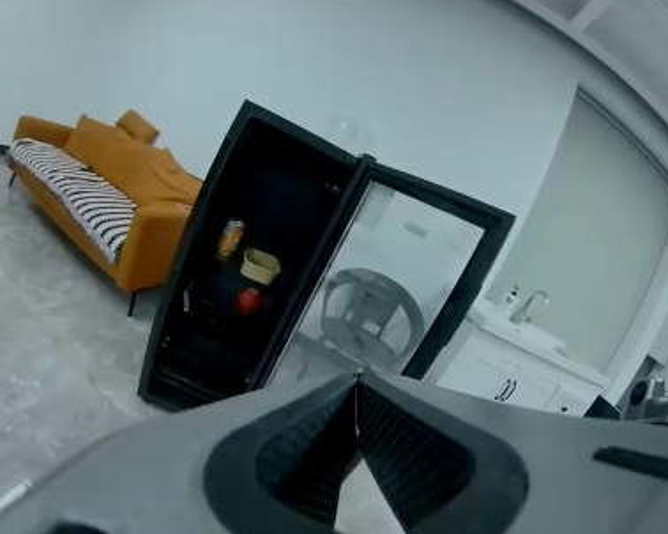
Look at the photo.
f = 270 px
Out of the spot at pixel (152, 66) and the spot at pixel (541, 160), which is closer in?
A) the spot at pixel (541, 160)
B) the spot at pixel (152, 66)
A)
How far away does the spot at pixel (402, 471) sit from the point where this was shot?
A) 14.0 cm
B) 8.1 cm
B)
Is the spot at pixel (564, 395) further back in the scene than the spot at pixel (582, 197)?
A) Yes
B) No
B)
